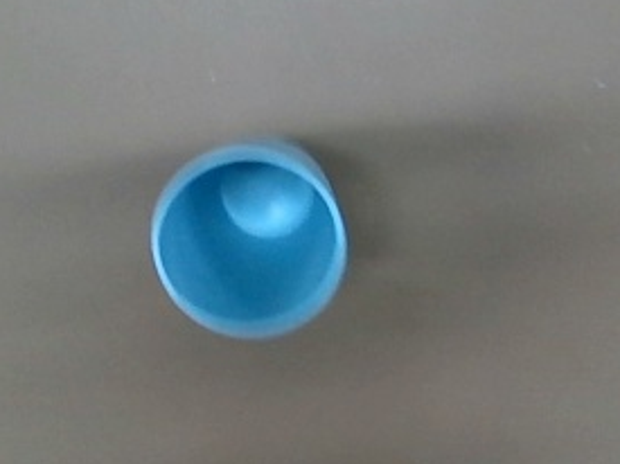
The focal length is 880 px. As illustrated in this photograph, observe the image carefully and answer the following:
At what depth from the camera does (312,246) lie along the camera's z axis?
0.44 metres

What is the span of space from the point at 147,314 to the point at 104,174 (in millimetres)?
80

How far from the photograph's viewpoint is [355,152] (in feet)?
1.49

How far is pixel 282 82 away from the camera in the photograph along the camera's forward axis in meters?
0.45

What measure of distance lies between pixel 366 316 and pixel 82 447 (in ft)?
0.59

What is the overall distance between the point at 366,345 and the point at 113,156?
17.0 cm

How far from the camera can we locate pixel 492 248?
467mm

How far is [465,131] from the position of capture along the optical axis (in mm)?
451

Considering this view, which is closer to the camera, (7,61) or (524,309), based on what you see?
(7,61)

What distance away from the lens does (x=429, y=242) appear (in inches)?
18.38

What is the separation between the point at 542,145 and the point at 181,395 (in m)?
0.24

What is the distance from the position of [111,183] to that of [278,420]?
0.530ft

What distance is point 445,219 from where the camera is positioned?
46.4 cm

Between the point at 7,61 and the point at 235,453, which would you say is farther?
the point at 235,453

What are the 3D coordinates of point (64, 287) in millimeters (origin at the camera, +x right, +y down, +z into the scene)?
(-133, 30, 477)

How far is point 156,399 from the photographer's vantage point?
1.619 ft

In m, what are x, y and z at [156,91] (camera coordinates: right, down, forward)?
(-0.078, -0.072, 0.448)

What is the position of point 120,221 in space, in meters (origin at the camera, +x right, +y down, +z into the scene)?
(-0.100, -0.005, 0.466)

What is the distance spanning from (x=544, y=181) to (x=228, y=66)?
0.17 metres

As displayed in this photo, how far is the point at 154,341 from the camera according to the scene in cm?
48.5
